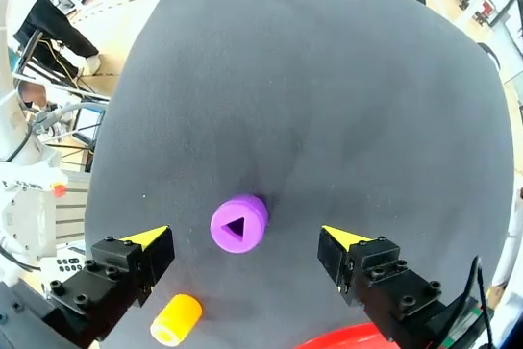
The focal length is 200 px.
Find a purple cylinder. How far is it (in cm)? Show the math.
Location: (239, 220)
Edge pixels: (221, 205), (258, 241)
Span in pixels = √((258 - 221)² + (241 - 205)²) = 52 px
True span ≈ 2.8 cm
Depth = focal length · true span / span in pixels = 200 · 2.8 / 52 = 10.8 cm
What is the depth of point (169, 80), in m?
0.183
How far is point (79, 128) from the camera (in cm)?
61.0
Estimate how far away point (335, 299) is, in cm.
13.7
